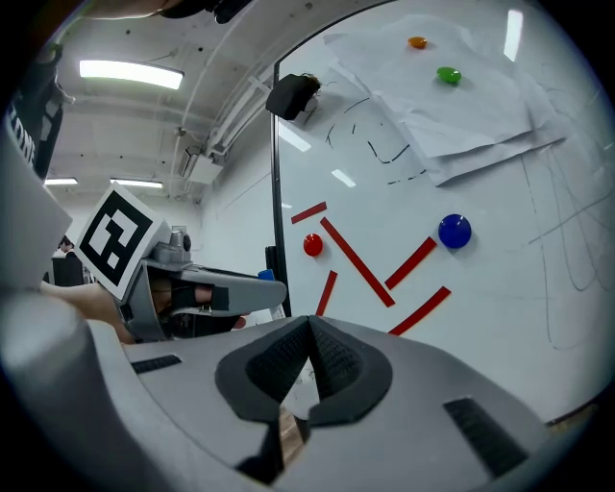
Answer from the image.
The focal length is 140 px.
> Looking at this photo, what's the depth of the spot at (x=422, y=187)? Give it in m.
Maybe 0.113m.
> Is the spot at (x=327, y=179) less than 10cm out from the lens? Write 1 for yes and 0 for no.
0
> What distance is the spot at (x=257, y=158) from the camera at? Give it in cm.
183.9cm.
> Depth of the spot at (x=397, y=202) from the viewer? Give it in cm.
About 12.9cm.
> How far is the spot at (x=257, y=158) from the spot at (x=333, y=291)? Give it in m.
Roughly 2.256m.
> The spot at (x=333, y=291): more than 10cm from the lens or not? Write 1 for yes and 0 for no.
1
